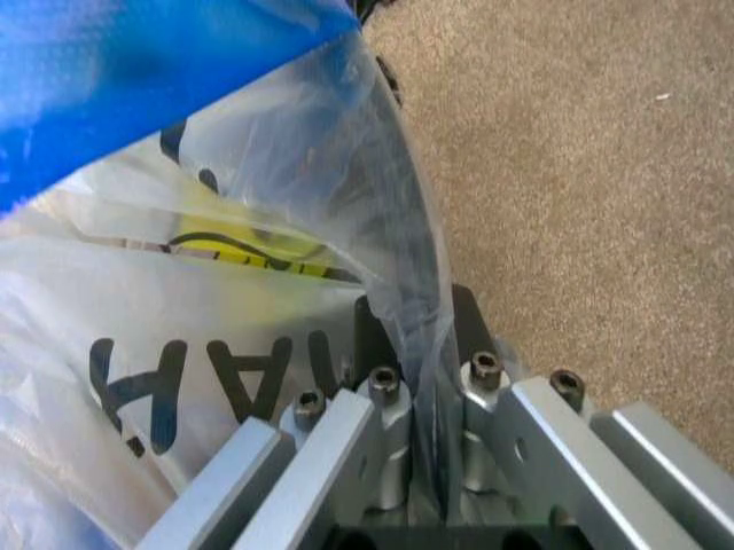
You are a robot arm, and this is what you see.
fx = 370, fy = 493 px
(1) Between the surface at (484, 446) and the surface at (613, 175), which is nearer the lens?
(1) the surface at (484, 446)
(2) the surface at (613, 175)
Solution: (1) the surface at (484, 446)
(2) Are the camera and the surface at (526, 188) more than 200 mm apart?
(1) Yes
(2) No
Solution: (1) Yes
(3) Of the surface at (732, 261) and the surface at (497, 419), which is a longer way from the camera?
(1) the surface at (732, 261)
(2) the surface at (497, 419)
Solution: (1) the surface at (732, 261)
